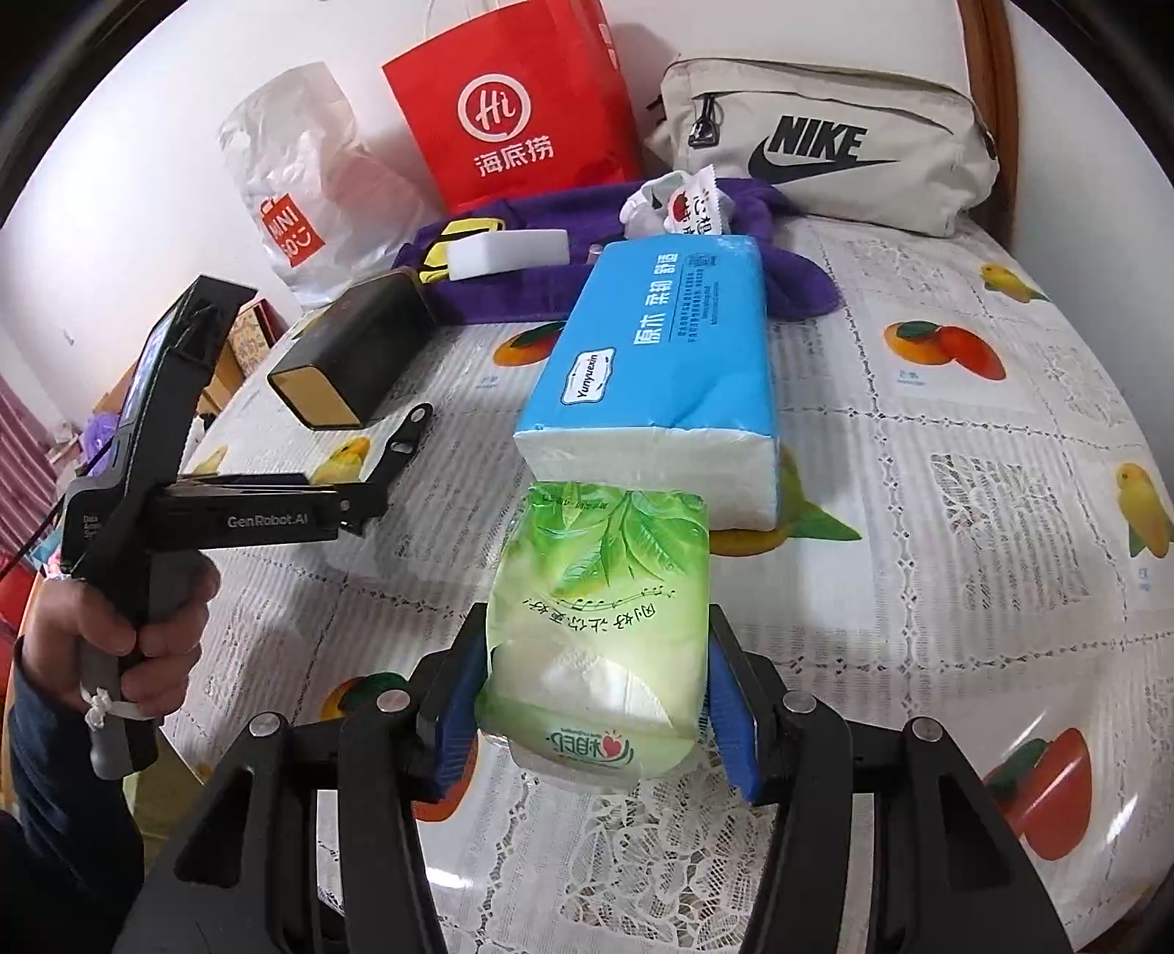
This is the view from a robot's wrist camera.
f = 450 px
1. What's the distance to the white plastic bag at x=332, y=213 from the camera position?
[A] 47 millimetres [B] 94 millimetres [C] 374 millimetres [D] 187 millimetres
C
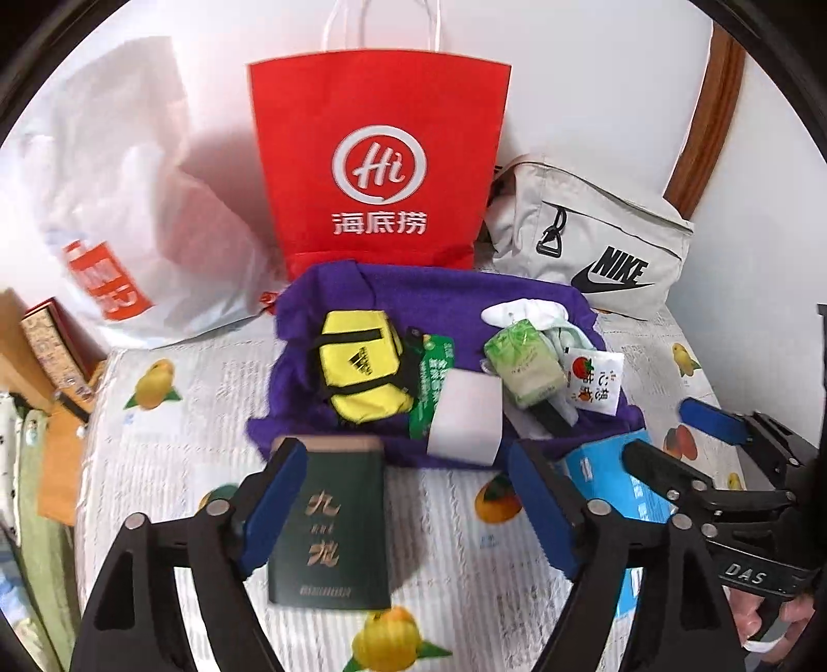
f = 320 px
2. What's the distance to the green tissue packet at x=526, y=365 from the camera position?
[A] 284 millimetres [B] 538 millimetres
A
